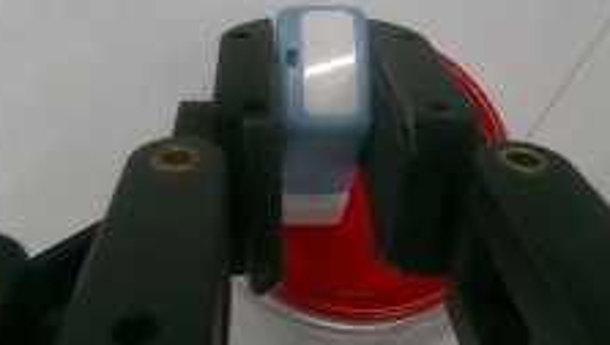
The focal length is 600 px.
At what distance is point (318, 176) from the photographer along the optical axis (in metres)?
0.11

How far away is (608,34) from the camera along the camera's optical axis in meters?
0.18

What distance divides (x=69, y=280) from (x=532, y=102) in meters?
0.14

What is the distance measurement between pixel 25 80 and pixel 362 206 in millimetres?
99

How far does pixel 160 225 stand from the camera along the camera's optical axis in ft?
0.22

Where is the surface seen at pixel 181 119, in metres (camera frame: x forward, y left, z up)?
(0.093, 0.019, 0.008)

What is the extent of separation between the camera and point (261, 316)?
0.475ft

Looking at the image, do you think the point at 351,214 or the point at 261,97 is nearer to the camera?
the point at 261,97

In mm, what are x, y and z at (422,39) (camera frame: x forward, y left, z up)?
(106, -21, 24)

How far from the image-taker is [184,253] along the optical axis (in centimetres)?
6.3

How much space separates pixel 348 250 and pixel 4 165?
0.301ft

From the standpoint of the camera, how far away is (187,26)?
169 millimetres

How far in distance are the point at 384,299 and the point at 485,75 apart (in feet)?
0.25

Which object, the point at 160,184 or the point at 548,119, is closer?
the point at 160,184

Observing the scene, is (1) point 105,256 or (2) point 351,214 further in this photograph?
(2) point 351,214

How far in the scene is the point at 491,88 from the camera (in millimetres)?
170

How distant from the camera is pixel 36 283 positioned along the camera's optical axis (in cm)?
6.8

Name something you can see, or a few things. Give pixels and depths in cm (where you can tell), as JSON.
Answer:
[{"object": "small blue-and-white stamp-like block", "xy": [321, 75], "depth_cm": 10.1}, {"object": "red dish", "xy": [381, 275]}]
